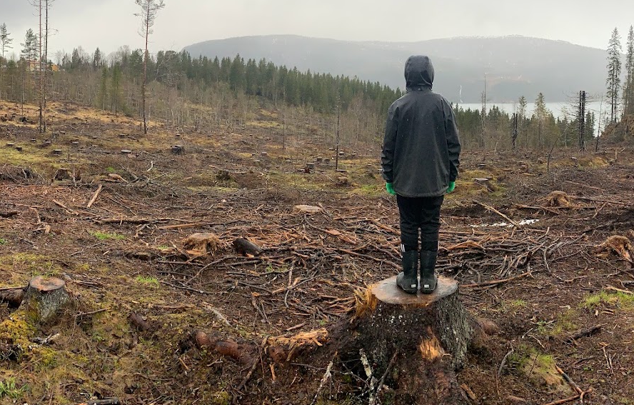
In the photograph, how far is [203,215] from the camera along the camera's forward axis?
12.4 meters

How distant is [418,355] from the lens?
14.3ft

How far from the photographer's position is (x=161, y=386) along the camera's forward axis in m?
4.69

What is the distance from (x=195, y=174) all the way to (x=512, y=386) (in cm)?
1824

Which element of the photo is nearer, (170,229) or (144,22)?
(170,229)

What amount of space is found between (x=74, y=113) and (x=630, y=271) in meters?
55.9

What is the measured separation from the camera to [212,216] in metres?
12.4

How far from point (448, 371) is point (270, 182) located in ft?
55.9

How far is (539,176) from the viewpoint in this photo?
2524cm

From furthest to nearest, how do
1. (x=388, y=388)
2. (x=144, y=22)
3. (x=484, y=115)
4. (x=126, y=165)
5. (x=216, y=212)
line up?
(x=484, y=115)
(x=144, y=22)
(x=126, y=165)
(x=216, y=212)
(x=388, y=388)

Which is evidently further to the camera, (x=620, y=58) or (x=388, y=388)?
(x=620, y=58)

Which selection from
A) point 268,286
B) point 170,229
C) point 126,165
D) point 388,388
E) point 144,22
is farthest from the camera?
point 144,22

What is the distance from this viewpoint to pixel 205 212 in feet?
42.0

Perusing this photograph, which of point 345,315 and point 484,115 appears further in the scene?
point 484,115

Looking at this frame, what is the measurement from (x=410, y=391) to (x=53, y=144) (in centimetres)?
2781

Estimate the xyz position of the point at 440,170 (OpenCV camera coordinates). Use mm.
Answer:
(1170, -319, 4472)

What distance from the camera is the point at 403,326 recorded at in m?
4.46

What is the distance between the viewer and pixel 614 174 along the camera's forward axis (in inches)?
993

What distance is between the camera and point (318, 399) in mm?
4397

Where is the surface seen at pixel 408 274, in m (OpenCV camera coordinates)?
(0.91, 0.71, 4.76)

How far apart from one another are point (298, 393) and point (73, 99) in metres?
80.8

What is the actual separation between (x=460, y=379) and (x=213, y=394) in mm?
2349

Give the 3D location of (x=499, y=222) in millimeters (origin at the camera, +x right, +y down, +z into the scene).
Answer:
(5062, 517, 13255)
